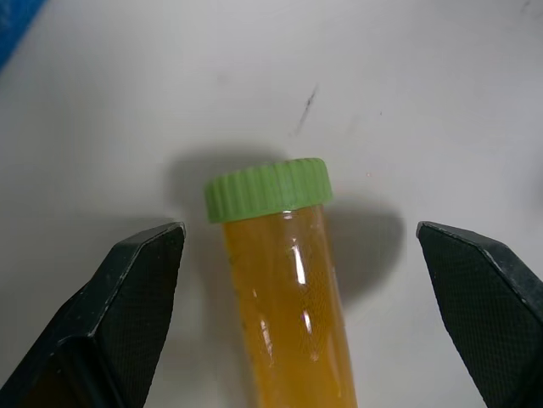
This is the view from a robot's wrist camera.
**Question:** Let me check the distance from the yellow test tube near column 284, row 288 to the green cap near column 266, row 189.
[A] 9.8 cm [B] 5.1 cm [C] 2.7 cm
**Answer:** C

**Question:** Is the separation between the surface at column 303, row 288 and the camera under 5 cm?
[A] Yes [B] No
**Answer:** B

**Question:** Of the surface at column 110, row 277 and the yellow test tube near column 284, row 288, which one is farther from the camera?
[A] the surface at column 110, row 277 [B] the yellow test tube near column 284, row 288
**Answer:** B

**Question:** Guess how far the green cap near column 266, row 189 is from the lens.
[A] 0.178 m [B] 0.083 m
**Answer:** B

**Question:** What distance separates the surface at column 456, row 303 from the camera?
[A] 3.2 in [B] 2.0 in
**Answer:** A

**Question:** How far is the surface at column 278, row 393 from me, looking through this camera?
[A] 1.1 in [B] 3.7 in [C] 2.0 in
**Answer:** B

